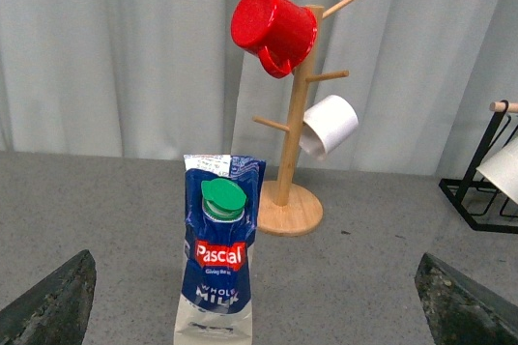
Euclidean distance to the milk from fingertips = 185 mm
